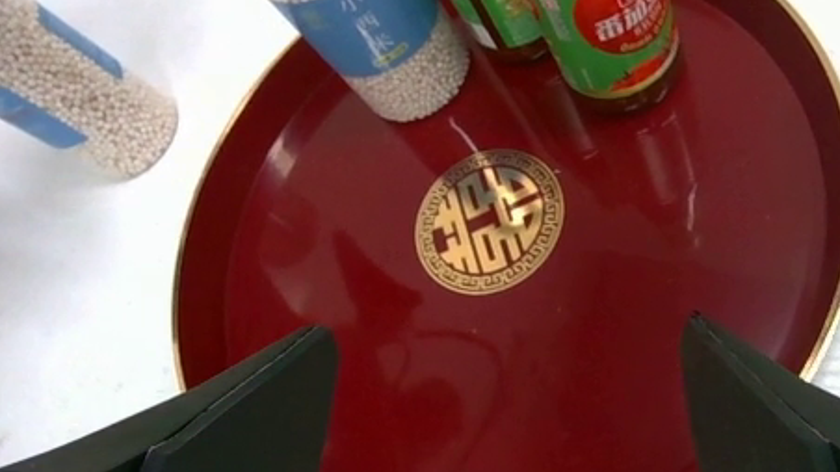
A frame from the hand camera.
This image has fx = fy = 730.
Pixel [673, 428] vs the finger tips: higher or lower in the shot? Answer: lower
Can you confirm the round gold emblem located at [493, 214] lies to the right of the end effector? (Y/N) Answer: N
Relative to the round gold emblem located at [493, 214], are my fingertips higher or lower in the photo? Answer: lower
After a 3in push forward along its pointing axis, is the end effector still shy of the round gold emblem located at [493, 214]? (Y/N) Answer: Y
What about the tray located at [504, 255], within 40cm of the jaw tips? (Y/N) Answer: Y
